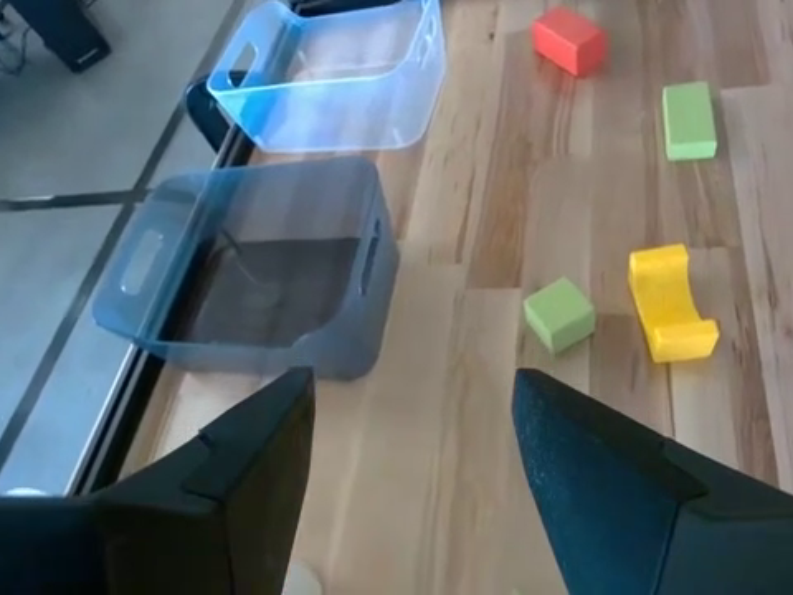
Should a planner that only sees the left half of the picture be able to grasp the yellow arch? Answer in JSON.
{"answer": "no"}
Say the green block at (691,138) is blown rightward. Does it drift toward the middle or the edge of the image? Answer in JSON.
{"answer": "the edge"}
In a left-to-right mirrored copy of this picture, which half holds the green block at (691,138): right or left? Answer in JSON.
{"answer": "left"}
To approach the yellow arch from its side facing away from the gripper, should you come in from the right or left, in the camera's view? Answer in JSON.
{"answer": "right"}
